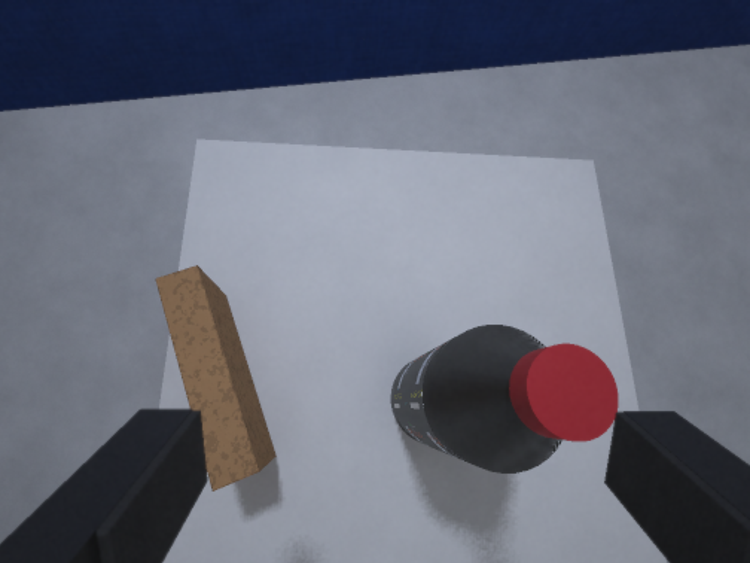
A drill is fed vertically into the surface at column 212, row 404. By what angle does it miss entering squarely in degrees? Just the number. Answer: 0
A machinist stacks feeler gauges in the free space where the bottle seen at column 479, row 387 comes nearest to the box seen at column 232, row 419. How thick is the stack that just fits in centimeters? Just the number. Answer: 8.7
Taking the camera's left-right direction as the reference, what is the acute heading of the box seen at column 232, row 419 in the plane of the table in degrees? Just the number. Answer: 68
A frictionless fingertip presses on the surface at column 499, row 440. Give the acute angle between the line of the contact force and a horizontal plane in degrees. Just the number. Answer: 28
